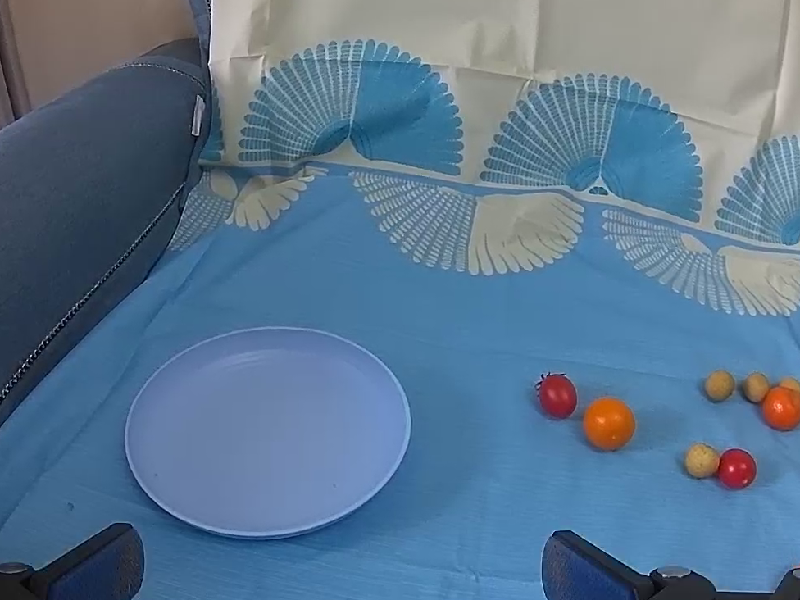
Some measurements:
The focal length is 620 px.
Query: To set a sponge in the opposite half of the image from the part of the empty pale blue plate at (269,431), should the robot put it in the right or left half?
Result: right
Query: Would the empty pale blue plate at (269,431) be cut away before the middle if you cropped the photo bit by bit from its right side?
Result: no
